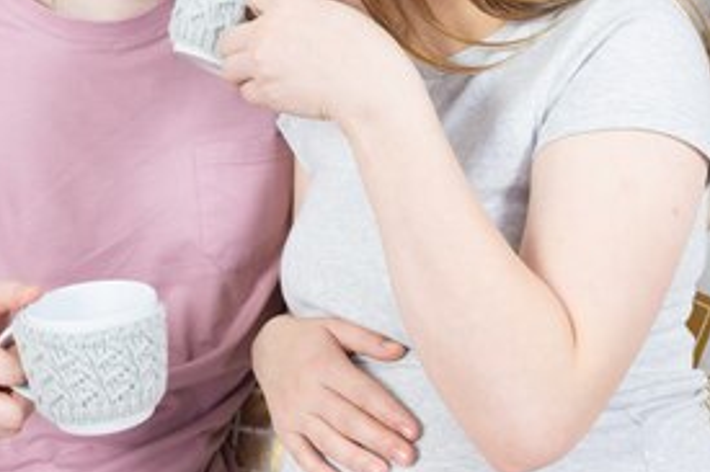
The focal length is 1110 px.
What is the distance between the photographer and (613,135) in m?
0.76

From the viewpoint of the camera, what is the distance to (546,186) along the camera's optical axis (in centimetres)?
77

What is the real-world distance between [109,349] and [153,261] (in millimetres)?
442

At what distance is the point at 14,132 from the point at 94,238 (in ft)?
0.48

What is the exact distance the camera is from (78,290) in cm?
87

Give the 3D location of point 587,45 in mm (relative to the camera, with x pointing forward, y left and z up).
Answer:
(820, -172, 142)

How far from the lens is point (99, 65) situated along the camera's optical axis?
1.22m

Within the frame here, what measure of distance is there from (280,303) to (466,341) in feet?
2.09

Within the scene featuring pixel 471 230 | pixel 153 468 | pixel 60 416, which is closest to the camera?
pixel 471 230

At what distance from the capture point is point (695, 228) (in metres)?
0.88

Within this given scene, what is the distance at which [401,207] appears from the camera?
71cm

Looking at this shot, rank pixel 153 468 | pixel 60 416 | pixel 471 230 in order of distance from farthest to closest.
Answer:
pixel 153 468 > pixel 60 416 > pixel 471 230

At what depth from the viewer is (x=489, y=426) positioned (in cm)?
74

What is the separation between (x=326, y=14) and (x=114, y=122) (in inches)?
21.2

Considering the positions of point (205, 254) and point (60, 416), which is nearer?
point (60, 416)

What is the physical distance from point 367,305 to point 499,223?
0.44 ft

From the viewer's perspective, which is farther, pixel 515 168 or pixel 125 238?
pixel 125 238

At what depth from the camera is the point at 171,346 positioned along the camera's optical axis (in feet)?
4.06

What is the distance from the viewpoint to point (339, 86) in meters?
0.73

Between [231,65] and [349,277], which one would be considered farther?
[349,277]

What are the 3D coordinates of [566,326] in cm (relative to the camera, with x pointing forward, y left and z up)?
(73, -14, -6)

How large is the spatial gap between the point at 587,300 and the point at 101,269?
26.3 inches

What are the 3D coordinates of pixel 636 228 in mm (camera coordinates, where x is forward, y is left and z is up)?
(748, -187, 6)
